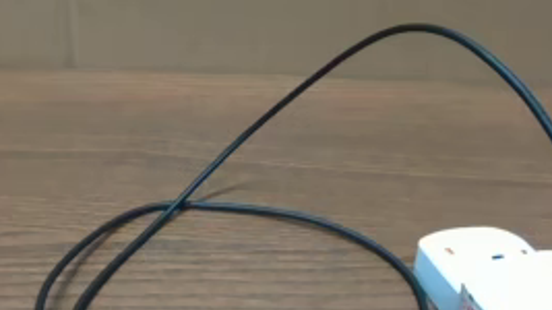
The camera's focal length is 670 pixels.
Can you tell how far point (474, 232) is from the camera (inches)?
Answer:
15.2 in.
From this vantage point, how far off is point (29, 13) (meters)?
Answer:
About 0.597 m.
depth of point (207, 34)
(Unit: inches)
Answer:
24.1 in.
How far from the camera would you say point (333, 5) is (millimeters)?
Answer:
Depth: 600 mm.
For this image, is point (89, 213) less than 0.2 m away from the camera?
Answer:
nope
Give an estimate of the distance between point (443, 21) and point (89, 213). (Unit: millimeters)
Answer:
About 362 mm.
